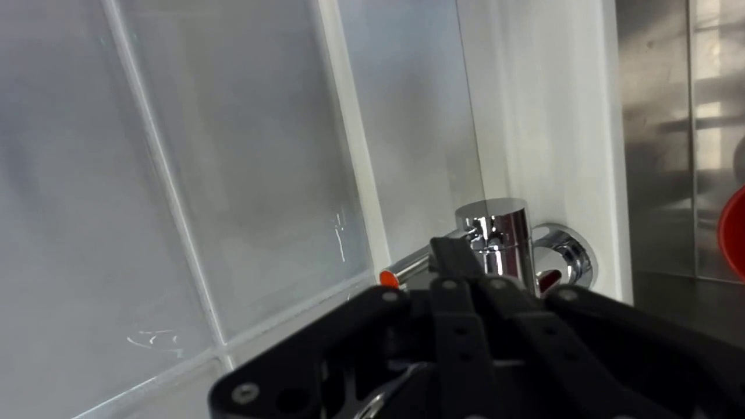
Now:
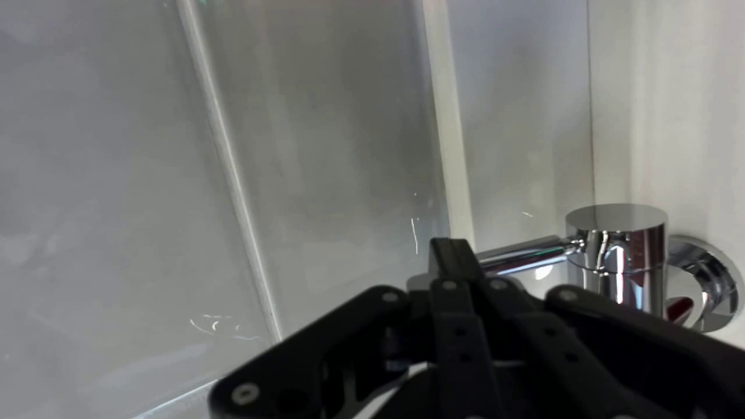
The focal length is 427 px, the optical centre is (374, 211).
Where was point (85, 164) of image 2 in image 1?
[32, 183]
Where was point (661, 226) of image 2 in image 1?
[522, 210]
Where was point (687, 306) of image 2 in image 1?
[557, 277]
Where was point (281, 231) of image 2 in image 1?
[215, 238]
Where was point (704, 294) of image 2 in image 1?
[569, 268]
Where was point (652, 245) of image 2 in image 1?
[517, 226]
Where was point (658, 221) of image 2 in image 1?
[521, 207]
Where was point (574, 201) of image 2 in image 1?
[466, 199]
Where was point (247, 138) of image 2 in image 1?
[181, 157]
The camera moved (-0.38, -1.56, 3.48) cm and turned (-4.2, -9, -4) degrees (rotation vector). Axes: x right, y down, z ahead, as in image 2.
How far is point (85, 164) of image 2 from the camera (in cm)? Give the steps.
In image 1: (32, 183)
Lens distortion: small
Corrected for the turn = (32, 183) rotated by (4.2, 9, 4) degrees = (132, 136)
Parallax in x = 132 - 85 = 47 px
Pixels from centre = 132 - 374 = -242 px
Depth = (focal length * move right - pixels from centre * move ahead) / parallax = (427 * (-0.38) - (-242) * 3.48) / 47 = (-162.26 - (-842.16)) / 47 = 679.9 / 47 = 14.5 cm
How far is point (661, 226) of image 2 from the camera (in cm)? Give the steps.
In image 1: (522, 210)
Lens distortion: small
Corrected for the turn = (522, 210) rotated by (4.2, 9, 4) degrees = (603, 191)
Parallax in x = 603 - 661 = -58 px
Pixels from centre = 603 - 374 = 229 px
Depth = (focal length * move right - pixels from centre * move ahead) / parallax = (427 * (-0.38) - 229 * 3.48) / (-58) = (-162.26 - 796.92) / (-58) = -959.18 / (-58) = 16.5 cm
